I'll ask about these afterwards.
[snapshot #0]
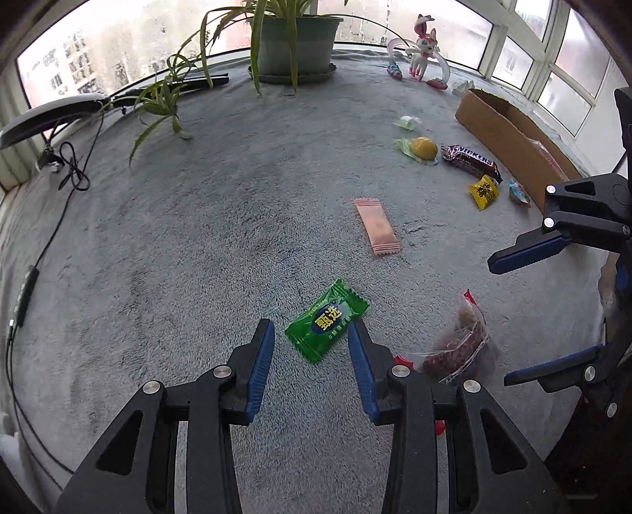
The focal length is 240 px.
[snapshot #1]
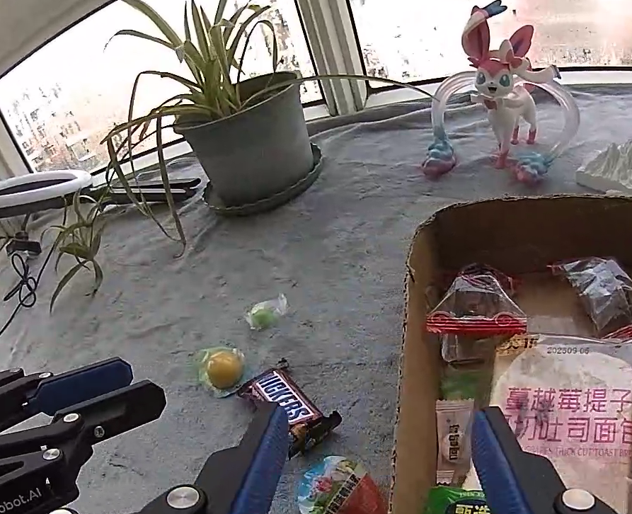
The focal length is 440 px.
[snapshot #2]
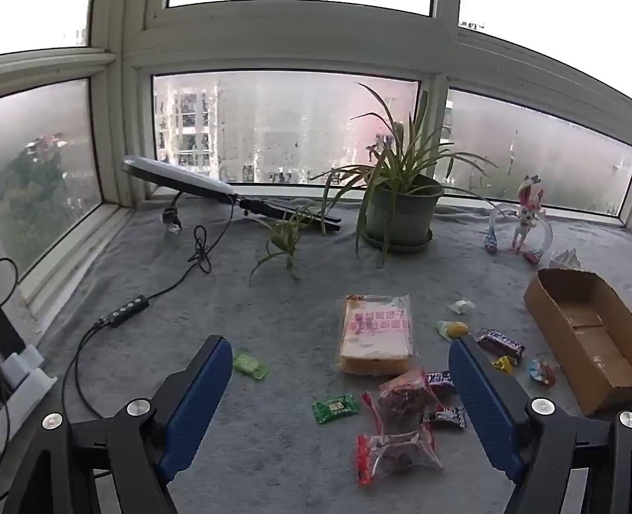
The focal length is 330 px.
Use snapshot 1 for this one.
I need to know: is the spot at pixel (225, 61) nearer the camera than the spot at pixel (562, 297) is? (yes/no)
No.
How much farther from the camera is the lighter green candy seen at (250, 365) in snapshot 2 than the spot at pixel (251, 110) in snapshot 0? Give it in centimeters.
11.8 cm.
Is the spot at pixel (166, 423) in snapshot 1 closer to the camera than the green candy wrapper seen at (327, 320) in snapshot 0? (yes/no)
No.
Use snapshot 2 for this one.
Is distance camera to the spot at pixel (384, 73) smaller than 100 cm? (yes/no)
Yes.
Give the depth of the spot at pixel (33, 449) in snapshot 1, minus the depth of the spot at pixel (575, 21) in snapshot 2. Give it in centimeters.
-39.9 cm.
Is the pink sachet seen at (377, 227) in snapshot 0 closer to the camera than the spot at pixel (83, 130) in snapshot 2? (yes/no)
Yes.
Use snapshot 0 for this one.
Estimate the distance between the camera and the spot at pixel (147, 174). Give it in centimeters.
Roughly 19.4 cm.
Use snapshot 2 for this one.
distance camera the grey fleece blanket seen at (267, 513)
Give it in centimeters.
Roughly 22.5 cm.
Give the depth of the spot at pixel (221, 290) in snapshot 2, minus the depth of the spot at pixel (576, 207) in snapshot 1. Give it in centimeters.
23.3 cm.
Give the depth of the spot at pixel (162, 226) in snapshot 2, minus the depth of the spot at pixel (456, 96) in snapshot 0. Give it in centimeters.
27.6 cm.
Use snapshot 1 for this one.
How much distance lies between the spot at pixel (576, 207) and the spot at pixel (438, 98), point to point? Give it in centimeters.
Roughly 23.7 cm.
